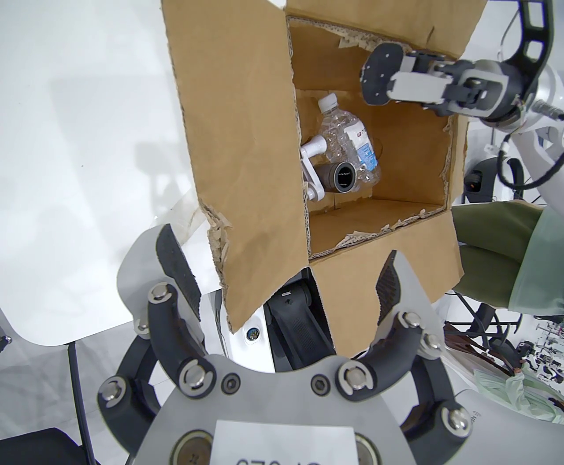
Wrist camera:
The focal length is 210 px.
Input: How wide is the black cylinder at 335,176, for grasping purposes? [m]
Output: about 0.056 meters
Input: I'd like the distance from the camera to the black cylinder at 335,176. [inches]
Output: about 12.8 inches
